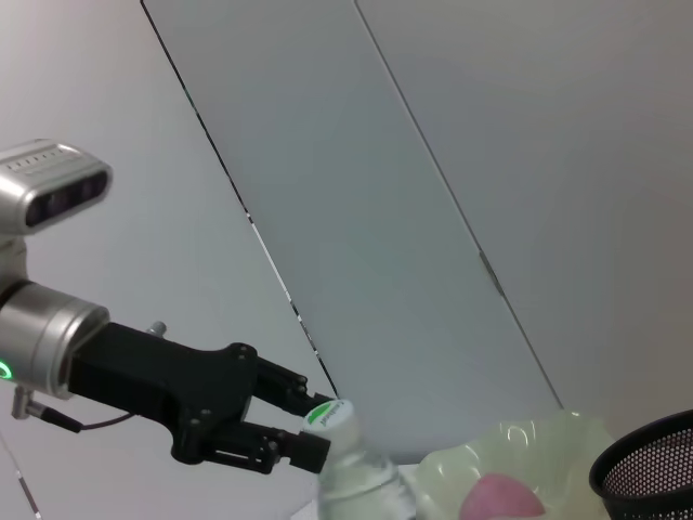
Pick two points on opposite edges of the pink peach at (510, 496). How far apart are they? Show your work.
True size: about 5.3 cm
Edge pixels: (466, 496), (536, 496)
Size in pixels = 536 - 466 = 70 px
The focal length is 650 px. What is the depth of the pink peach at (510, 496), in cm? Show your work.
Distance = focal length * true size / size in pixels = 650 * 5.3 / 70 = 49.2 cm
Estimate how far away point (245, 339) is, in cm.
91.3
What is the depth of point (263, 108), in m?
0.828
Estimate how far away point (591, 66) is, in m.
0.476
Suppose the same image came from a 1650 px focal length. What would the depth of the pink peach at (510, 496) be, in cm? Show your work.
Distance = focal length * true size / size in pixels = 1650 * 5.3 / 70 = 124.9 cm
